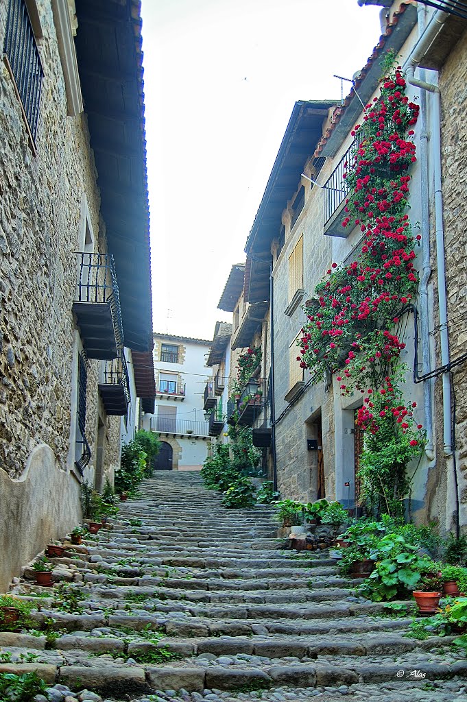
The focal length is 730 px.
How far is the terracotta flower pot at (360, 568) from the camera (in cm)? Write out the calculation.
Endpoints: (350, 568), (373, 568)
Real span ~ 25.7 cm
Span in pixels = 373 - 350 = 23 px
Depth = focal length * real span / span in pixels = 730 * 25.7 / 23 = 815.7 cm
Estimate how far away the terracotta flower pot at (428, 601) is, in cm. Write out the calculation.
Endpoints: (412, 596), (441, 596)
Real span ~ 25.1 cm
Span in pixels = 441 - 412 = 29 px
Depth = focal length * real span / span in pixels = 730 * 25.1 / 29 = 631.8 cm
